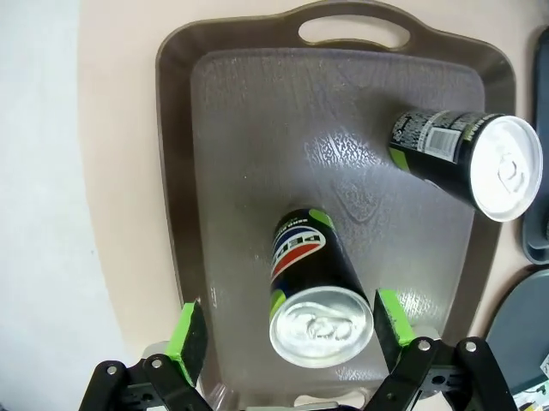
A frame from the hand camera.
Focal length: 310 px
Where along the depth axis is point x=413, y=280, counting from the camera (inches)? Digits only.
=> 11
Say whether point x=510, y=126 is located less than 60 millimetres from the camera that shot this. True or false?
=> false
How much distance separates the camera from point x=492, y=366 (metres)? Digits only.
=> 0.07
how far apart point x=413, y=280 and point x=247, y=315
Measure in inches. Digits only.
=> 6
